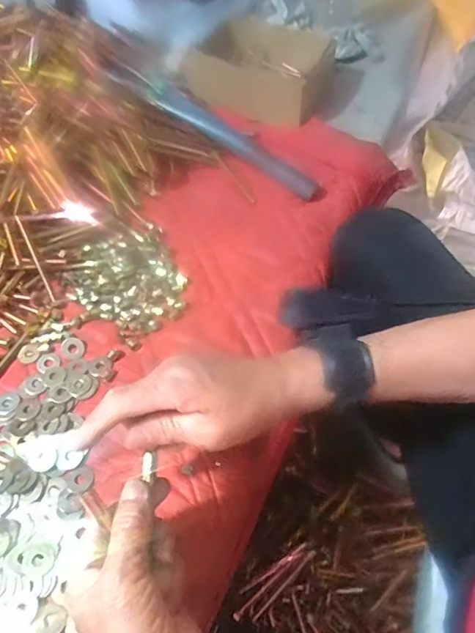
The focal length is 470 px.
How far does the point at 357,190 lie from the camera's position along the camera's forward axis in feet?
1.935

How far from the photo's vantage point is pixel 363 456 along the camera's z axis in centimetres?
74.8

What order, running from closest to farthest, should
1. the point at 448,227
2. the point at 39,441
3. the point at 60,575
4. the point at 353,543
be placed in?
the point at 60,575, the point at 39,441, the point at 353,543, the point at 448,227

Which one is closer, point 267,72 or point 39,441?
point 39,441

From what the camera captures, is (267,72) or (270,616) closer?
(270,616)

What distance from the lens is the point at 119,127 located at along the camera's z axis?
0.573m

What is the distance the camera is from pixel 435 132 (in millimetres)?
1186

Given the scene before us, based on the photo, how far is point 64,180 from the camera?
1.824 feet

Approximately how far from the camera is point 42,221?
1.735 feet

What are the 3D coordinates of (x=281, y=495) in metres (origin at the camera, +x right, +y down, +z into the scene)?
(0.059, 0.244, 0.640)

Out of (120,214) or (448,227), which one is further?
(448,227)

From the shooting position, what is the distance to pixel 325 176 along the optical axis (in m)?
0.590

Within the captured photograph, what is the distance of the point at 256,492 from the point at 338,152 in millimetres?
435

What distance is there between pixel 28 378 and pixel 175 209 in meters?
0.255

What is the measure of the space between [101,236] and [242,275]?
0.172 metres

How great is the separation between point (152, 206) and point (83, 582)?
40.3 cm

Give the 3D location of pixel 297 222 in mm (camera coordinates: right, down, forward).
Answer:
(69, -109, 542)

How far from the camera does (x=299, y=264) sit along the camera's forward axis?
50.0 centimetres

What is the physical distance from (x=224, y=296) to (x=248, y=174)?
7.58 inches

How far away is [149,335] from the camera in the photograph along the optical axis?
18.16 inches

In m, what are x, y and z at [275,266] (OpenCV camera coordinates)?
(0.041, -0.054, 0.503)

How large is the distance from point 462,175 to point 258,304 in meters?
0.882

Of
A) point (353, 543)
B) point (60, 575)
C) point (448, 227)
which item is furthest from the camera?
point (448, 227)
